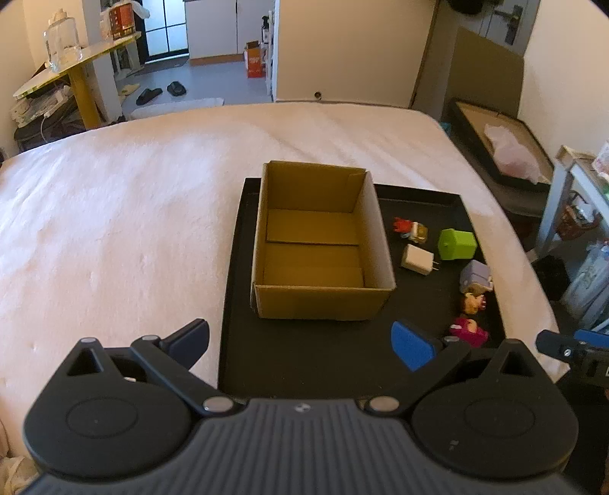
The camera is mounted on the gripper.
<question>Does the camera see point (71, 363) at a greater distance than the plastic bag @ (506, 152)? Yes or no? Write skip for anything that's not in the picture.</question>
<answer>No</answer>
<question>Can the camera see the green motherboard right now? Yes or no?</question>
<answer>No</answer>
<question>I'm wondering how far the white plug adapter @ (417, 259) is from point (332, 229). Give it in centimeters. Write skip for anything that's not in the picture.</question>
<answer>Roughly 13.5 cm</answer>
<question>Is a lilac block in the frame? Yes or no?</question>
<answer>Yes</answer>
